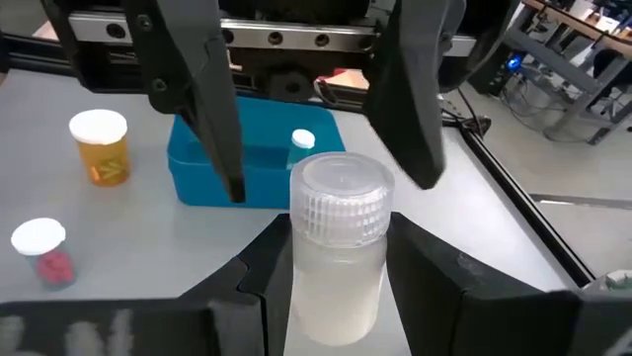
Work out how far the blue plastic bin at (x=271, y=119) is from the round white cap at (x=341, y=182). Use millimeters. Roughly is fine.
326 millimeters or so.
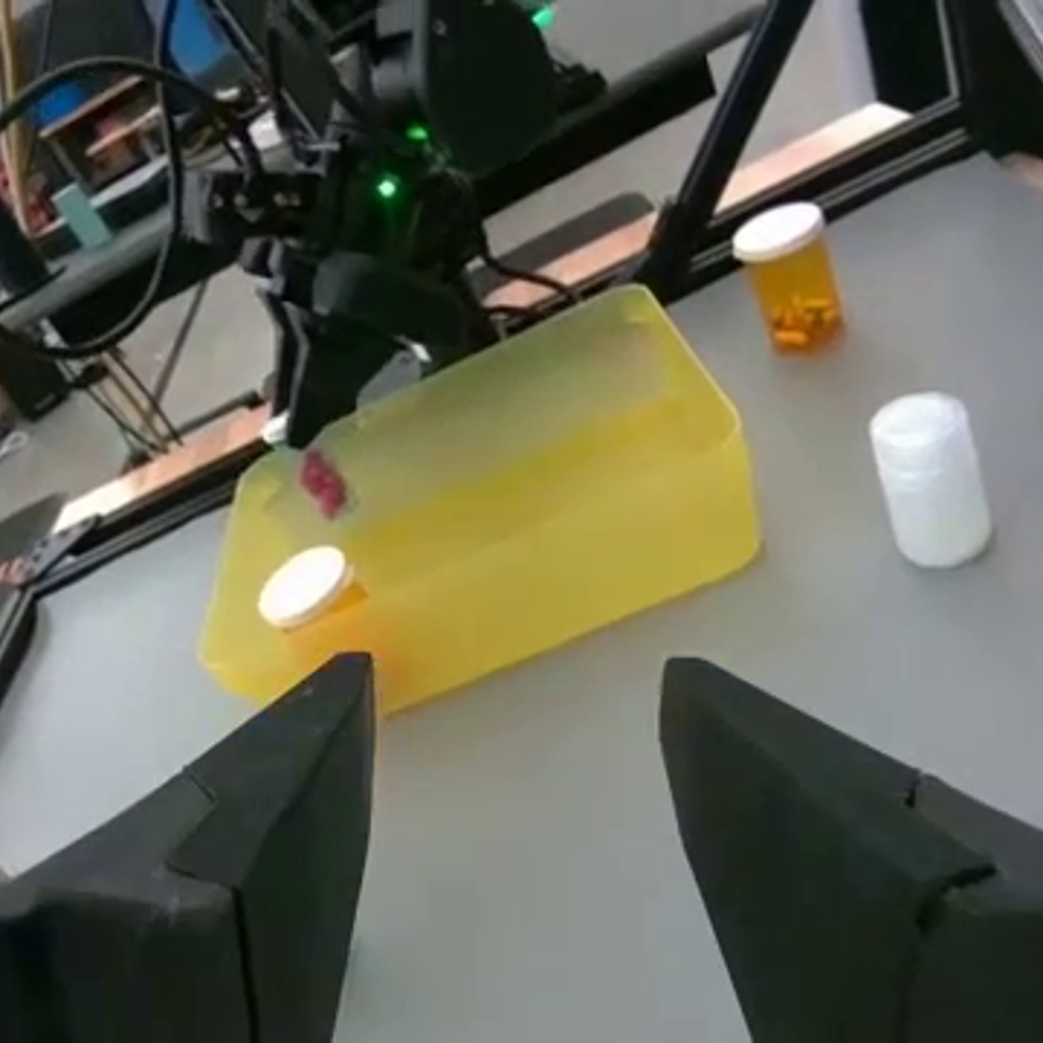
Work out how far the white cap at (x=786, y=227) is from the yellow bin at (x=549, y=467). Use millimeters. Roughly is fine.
174 millimeters or so.
